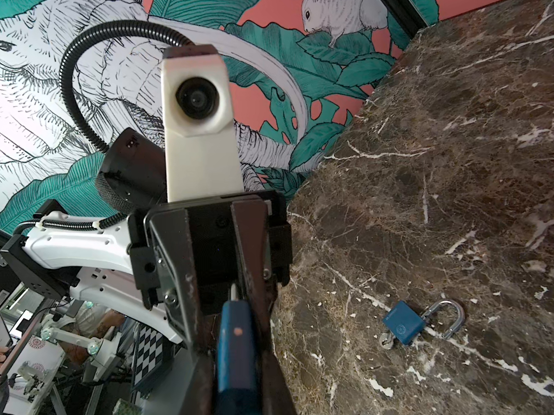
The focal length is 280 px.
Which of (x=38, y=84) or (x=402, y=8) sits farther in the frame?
(x=402, y=8)

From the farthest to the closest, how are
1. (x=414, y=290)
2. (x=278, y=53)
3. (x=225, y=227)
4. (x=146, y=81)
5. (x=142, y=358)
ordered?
(x=142, y=358), (x=278, y=53), (x=146, y=81), (x=414, y=290), (x=225, y=227)

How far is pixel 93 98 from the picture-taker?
0.580 meters

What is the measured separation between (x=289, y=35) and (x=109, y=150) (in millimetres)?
611

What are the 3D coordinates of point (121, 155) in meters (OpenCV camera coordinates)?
(-0.127, -0.039, 0.207)

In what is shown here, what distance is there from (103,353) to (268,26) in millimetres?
1340

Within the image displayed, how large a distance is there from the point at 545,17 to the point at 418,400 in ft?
1.736

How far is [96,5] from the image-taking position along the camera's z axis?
0.534 metres

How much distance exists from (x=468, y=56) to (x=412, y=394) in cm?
52.8

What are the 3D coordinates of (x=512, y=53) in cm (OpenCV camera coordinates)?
(34.3, -21.6, 47.8)

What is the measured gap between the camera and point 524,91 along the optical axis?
0.427 meters

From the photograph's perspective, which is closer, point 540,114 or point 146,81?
point 540,114

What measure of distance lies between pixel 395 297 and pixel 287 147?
1.556 ft

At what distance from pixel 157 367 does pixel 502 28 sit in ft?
3.254

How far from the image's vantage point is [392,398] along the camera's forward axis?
327 mm

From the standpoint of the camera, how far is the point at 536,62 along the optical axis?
43.9cm

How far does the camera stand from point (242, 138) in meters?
0.718

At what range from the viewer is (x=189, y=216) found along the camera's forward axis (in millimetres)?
150

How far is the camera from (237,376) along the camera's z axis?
0.242 feet

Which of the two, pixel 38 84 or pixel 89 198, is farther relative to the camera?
pixel 89 198

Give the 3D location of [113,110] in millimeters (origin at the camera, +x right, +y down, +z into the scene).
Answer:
(-388, -215, 601)

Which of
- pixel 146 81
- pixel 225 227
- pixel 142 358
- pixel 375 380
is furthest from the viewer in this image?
pixel 142 358

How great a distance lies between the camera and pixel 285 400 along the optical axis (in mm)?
68
